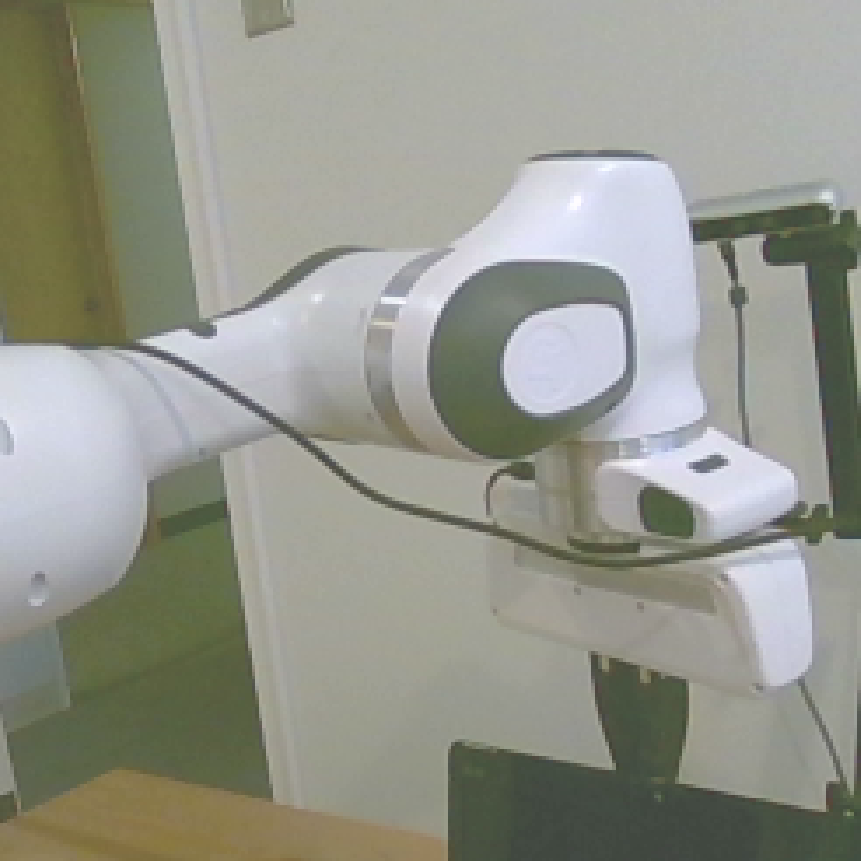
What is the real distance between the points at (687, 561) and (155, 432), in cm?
25.4
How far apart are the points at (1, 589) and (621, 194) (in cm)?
33.3
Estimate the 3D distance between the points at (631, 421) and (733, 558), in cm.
8.0
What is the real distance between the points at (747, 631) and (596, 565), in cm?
10.1
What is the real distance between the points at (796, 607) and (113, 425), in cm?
33.5
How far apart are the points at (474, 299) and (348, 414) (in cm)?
10.0
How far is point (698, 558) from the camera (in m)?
0.642
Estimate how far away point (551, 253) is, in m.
0.601
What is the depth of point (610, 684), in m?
0.745
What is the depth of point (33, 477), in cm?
47.1
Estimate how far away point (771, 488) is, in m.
0.639
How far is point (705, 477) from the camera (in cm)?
64.2
